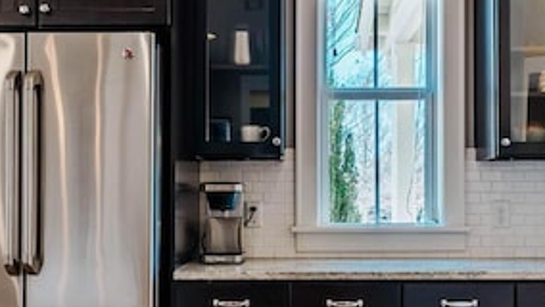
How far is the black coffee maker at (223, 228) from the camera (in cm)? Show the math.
Edge pixels: (223, 182), (224, 263)
True size ≈ 33.9 cm
Apparent size = √((224 - 223)² + (263 - 182)²) = 81 px
Focal length ≈ 780 px
Distance from the camera = focal length · true size / apparent size = 780 · 33.9 / 81 = 326.4 cm
